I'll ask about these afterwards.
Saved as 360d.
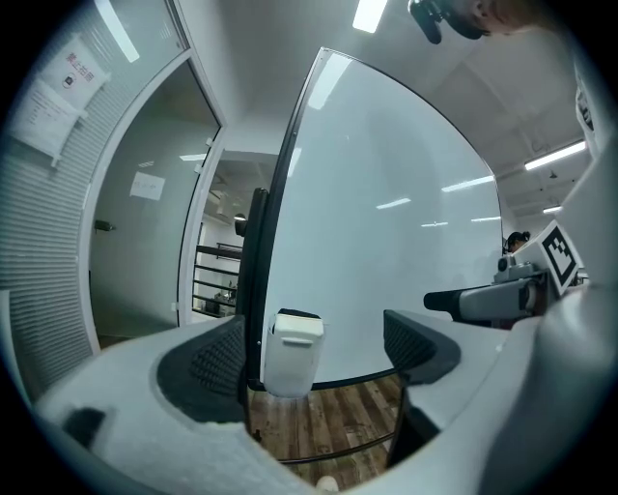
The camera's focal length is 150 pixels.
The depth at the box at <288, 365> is 0.132m.
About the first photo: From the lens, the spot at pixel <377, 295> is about 0.237m away.
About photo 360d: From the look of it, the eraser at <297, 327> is 0.142m from the camera.
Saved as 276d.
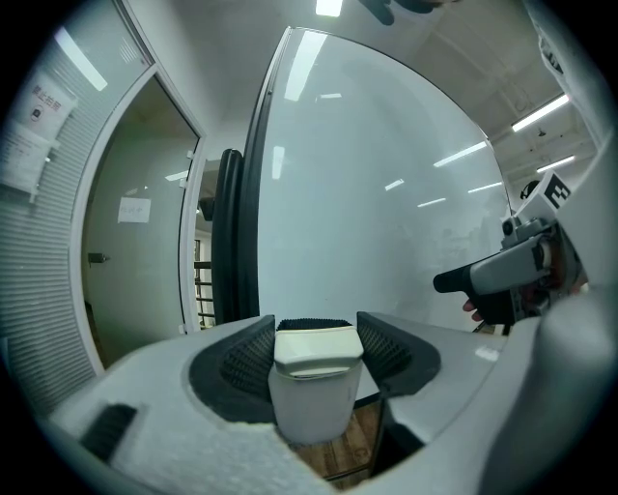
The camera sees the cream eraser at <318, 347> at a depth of 0.072m.
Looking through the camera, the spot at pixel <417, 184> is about 0.175m away.
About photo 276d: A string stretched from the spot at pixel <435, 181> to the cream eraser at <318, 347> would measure 0.281m.
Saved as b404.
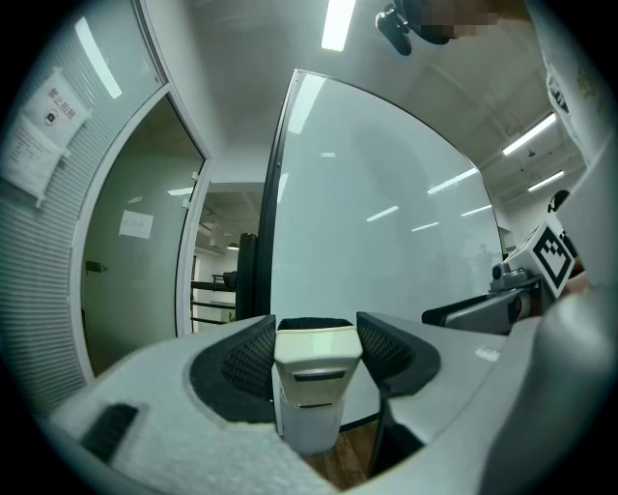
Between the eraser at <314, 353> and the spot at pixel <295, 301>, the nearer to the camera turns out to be the eraser at <314, 353>.
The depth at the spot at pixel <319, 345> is 0.068m.
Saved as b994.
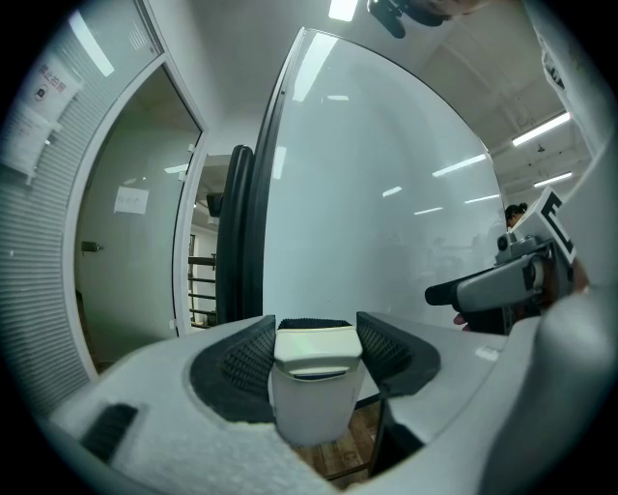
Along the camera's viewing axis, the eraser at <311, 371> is 0.063m out.
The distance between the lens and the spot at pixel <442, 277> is 0.186m.
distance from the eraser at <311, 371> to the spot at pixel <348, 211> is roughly 0.139m
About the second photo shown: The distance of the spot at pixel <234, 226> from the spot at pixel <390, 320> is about 0.132m.
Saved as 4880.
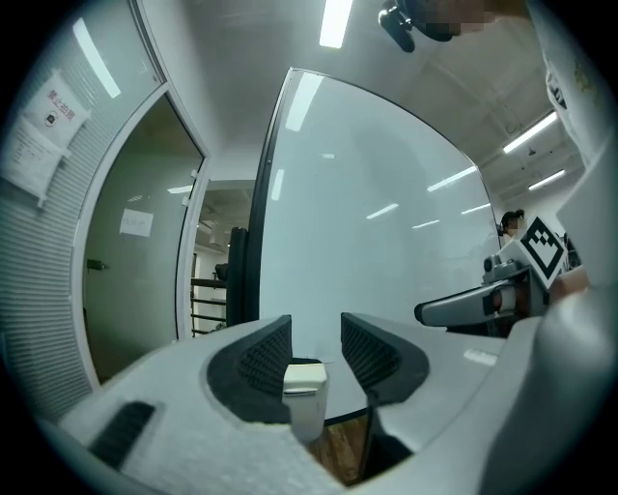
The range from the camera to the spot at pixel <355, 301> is 0.201m.
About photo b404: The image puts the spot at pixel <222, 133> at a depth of 1.366m.
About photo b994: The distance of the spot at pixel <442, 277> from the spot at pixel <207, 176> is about 3.820m.
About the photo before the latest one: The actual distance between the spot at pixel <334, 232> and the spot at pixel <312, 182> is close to 0.056m.
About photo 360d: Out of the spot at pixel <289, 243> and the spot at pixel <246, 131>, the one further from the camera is the spot at pixel <246, 131>.
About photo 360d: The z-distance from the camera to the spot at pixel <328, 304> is 0.216m.
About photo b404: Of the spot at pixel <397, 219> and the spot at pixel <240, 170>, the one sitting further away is the spot at pixel <240, 170>.
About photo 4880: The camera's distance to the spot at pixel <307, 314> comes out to 0.182m.
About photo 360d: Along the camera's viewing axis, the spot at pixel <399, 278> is 0.249m out.
